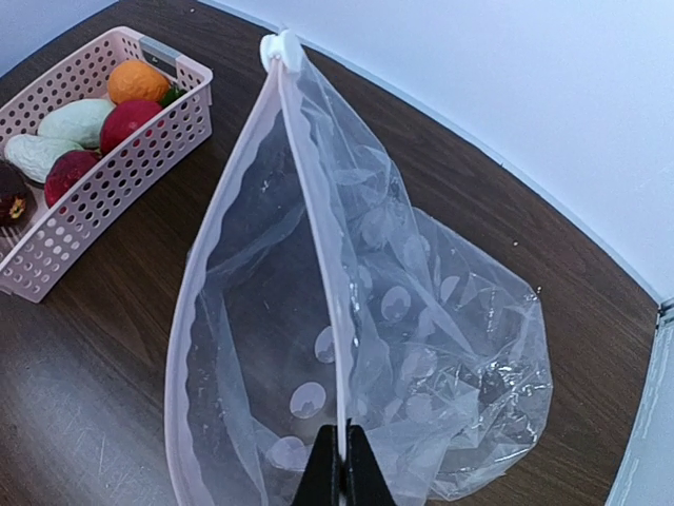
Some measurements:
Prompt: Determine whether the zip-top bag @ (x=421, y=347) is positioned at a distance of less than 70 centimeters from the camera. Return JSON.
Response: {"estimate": true}

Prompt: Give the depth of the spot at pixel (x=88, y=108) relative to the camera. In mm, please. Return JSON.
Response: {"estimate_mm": 305}

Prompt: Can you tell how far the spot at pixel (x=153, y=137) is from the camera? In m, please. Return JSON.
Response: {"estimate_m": 0.29}

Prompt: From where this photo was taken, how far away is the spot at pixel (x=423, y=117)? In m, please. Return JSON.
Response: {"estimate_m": 0.44}

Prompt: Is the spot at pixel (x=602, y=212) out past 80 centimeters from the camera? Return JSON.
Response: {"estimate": false}

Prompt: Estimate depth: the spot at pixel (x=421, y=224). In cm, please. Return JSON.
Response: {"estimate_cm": 36}

